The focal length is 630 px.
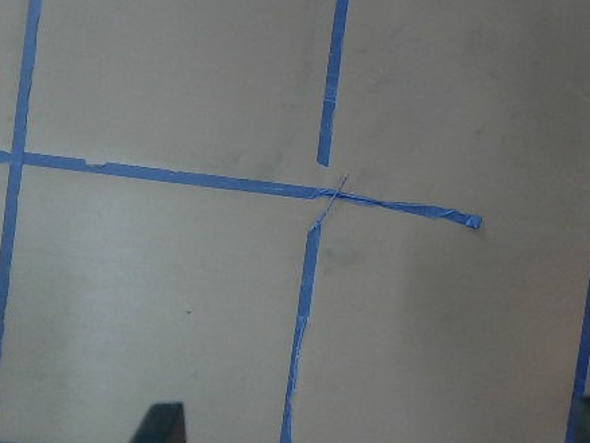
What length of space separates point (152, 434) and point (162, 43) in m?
0.421

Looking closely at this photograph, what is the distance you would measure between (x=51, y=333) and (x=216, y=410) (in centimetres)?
14.8

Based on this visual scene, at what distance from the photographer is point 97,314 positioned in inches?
20.64

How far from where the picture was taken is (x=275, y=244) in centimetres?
51.5

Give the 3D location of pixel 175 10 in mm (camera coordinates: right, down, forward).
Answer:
(-96, -170, 499)

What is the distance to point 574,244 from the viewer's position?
50.8cm

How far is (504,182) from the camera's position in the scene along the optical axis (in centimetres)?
50.5

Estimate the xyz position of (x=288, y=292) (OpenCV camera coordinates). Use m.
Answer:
(-0.005, 0.058, 0.518)

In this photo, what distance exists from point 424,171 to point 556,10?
170mm

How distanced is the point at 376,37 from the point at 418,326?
0.240 meters

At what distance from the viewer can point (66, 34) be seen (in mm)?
503

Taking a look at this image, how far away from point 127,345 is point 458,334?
0.895 ft

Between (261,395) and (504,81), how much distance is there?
0.326m

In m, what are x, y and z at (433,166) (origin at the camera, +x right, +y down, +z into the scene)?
(0.113, -0.045, 0.505)

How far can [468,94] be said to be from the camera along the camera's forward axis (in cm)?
49.9

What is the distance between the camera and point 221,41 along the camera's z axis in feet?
1.642

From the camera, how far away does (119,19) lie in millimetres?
501

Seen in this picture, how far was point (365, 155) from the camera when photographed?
0.506 metres
